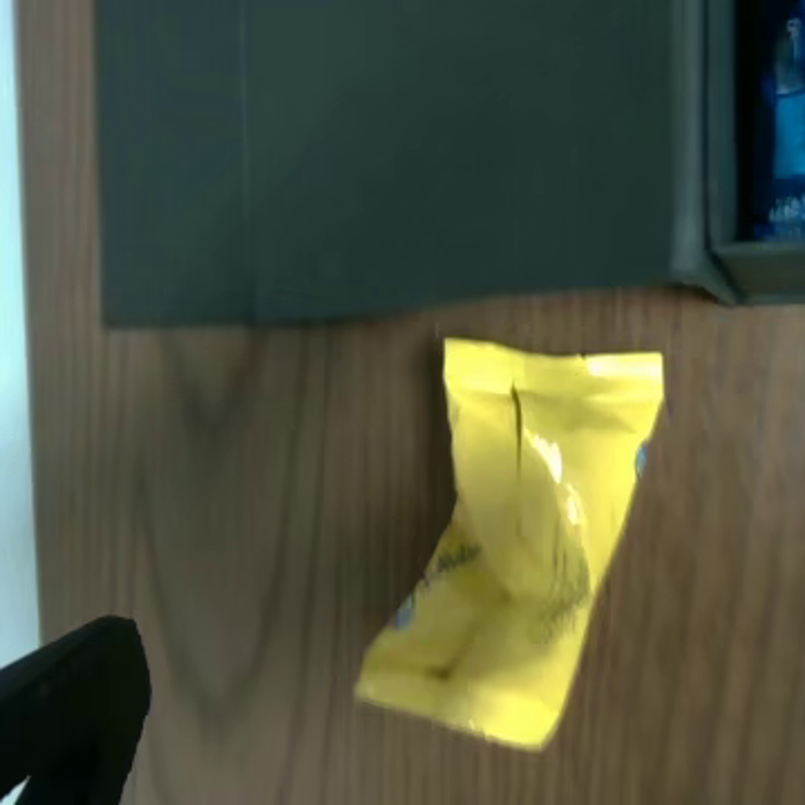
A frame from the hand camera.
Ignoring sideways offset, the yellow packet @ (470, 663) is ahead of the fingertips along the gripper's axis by 0.083 m.
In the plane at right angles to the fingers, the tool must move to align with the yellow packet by 0.000 m right and 0.085 m down.
